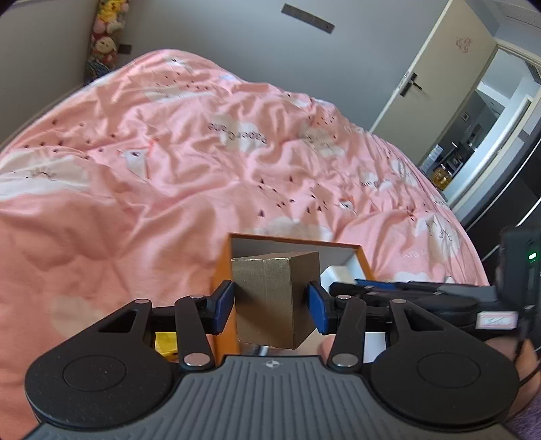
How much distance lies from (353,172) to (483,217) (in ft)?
5.559

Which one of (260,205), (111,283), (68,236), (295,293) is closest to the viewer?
(295,293)

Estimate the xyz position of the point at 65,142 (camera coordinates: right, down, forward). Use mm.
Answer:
(-434, -177, 377)

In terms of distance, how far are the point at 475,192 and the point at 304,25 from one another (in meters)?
1.942

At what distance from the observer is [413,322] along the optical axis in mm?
81

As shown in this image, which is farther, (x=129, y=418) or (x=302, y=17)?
(x=302, y=17)

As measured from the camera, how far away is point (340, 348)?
6.5 cm

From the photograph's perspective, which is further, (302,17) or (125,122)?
(302,17)

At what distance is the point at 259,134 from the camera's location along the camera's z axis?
0.657 m

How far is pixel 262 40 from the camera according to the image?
1545mm

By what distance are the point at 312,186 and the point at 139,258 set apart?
440 mm

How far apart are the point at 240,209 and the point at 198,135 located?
10.01 inches

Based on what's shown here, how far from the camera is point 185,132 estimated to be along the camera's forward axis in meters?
0.549

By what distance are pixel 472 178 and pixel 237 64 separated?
9.646ft

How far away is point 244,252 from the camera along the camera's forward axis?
0.339 meters

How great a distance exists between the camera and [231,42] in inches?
60.80

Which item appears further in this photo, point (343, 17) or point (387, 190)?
point (343, 17)

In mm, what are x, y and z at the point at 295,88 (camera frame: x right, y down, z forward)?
(202, -1127, 1842)

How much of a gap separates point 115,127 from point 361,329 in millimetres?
628

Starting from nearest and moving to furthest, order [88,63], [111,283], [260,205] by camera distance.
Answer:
[111,283], [260,205], [88,63]

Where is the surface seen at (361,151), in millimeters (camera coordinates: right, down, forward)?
(387, -316, 995)

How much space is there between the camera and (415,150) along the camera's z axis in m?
2.158

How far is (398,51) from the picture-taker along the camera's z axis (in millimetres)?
1530
